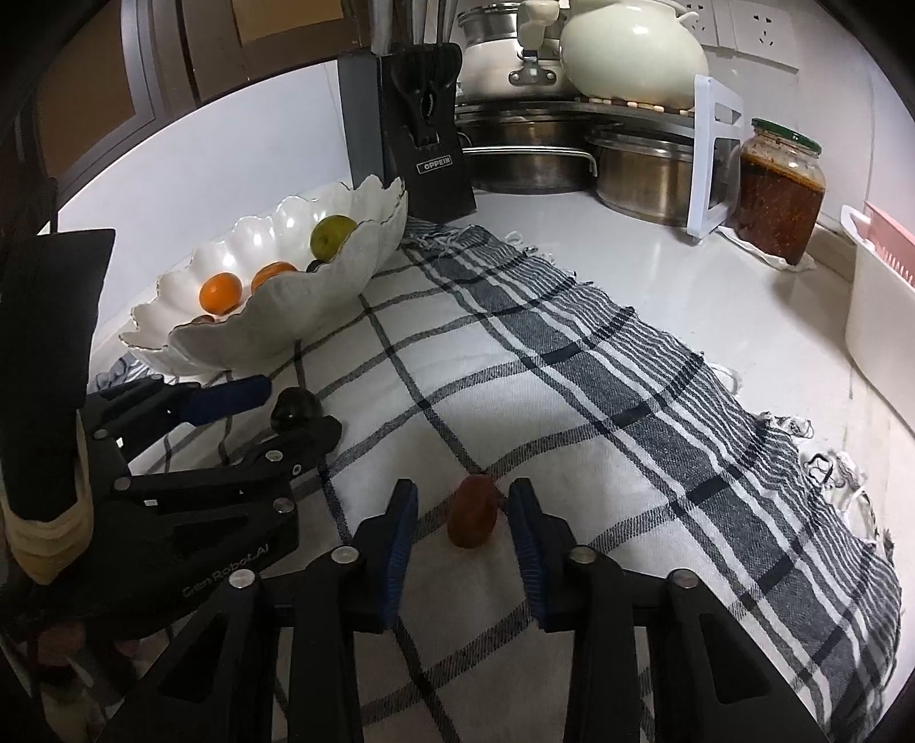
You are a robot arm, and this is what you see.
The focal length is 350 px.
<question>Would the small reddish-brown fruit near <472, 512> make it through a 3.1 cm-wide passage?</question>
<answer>Yep</answer>
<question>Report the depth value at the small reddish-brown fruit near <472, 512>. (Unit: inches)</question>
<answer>Around 4.9 in</answer>
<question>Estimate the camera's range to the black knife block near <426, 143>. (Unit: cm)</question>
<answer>Around 29.3 cm</answer>
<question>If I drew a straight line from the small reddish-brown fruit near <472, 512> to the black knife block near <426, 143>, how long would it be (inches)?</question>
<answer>Around 13.6 in</answer>
